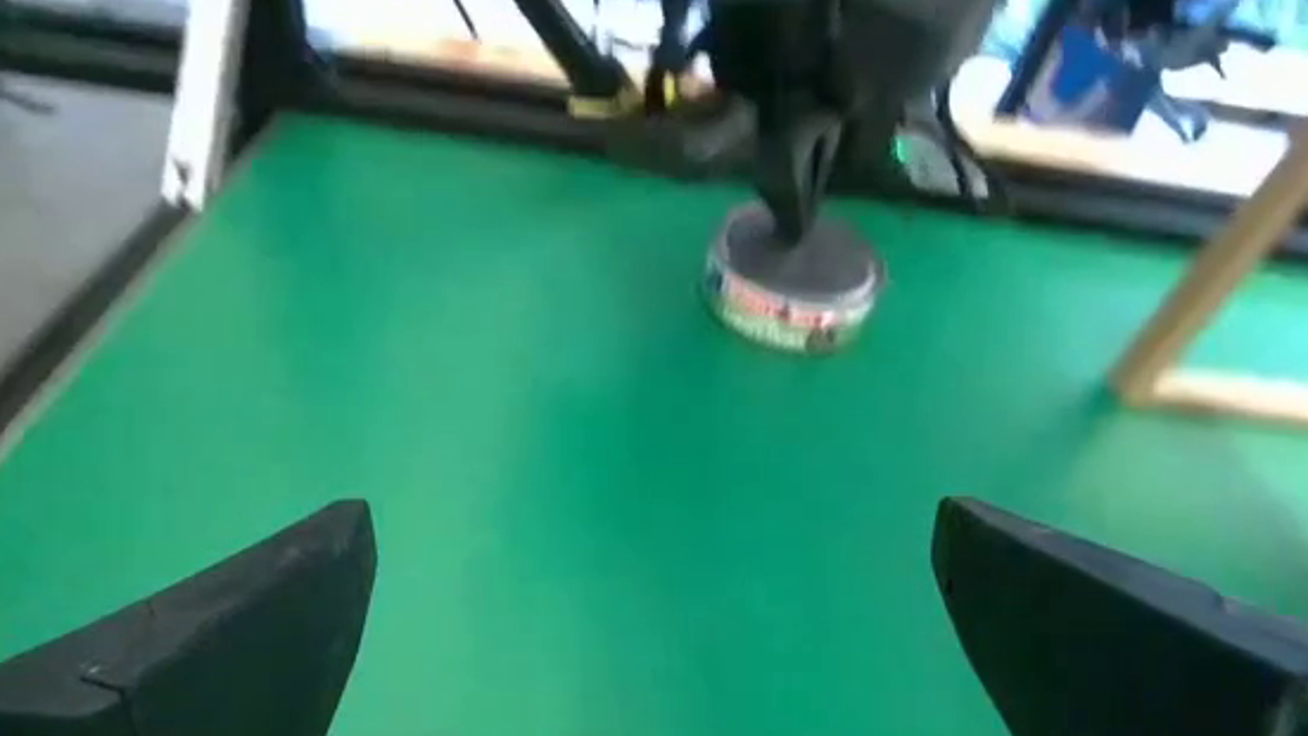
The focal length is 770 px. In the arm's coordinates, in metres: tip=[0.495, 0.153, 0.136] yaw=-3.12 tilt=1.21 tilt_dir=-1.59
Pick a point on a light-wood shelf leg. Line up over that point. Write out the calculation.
Light-wood shelf leg: at (1202, 288)
Going straight down, the gripper lands: below the picture
Offset right in the picture ≈ 0.283 m
Offset up in the picture ≈ 0.225 m
Picture right, in the arm's axes = (cos(yaw), sin(yaw)) = (cos(-3.12), sin(-3.12)) = (-1.000, -0.022)
Picture up, in the arm's axes = (-sin(yaw), cos(yaw)) = (0.022, -1.000)
Move = offset right × picture right + offset up × picture up = 0.283 × (-1.000, -0.022) + 0.225 × (0.022, -1.000) = (-0.278, -0.231) m
Target = tip + move = (0.495, 0.153) + (-0.278, -0.231) = (0.217, -0.078) m
Length of the move = √((-0.278)² + (-0.231)²) = 0.361 m
Lined up to begin with (within 0.02 m)? 0.361 ≥ 0.02, so no
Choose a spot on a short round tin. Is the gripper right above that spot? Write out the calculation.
Short round tin: at (789, 290)
Going straight down, the gripper lands: below the picture
Offset right in the picture ≈ 0.099 m
Offset up in the picture ≈ 0.236 m
Picture right, in the arm's axes = (cos(yaw), sin(yaw)) = (cos(-3.12), sin(-3.12)) = (-1.000, -0.022)
Picture up, in the arm's axes = (-sin(yaw), cos(yaw)) = (0.022, -1.000)
Move = offset right × picture right + offset up × picture up = 0.099 × (-1.000, -0.022) + 0.236 × (0.022, -1.000) = (-0.094, -0.238) m
Target = tip + move = (0.495, 0.153) + (-0.094, -0.238) = (0.401, -0.085) m
Length of the move = √((-0.094)² + (-0.238)²) = 0.256 m
Lined up (within 0.02 m)? 0.256 ≥ 0.02, so no
